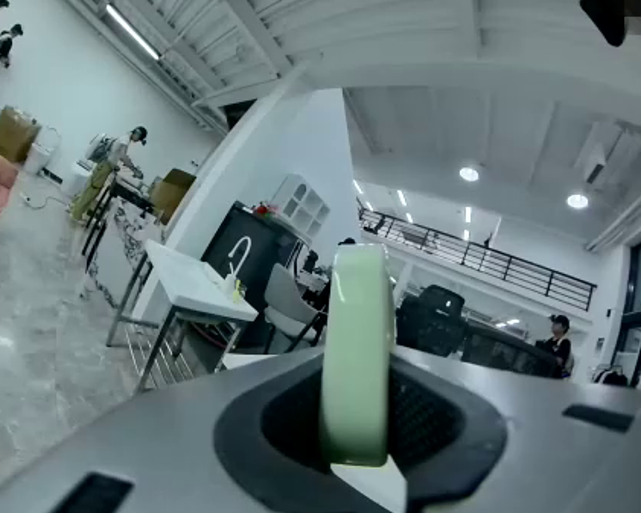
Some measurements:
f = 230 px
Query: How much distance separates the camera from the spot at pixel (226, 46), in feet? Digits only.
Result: 7.1
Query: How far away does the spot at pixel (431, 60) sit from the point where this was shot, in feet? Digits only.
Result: 3.5
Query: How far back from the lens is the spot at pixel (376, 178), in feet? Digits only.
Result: 23.6
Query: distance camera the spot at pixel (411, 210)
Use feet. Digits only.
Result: 23.3
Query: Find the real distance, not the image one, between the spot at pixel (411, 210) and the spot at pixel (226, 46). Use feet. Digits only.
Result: 21.8
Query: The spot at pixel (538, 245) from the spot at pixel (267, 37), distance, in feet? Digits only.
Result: 24.4
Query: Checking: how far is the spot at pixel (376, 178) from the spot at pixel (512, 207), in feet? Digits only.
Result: 14.1
